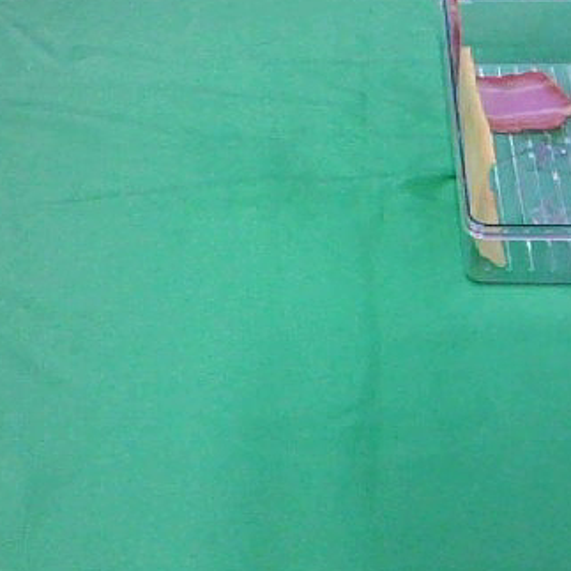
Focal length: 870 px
Scanning the camera image from right to left, does the bacon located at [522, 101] show up later than the gripper?
1. yes
2. no
-> 2
Gust hitting the bacon on its outward-facing side: would it move right or left in the photo?
1. left
2. right
-> 1
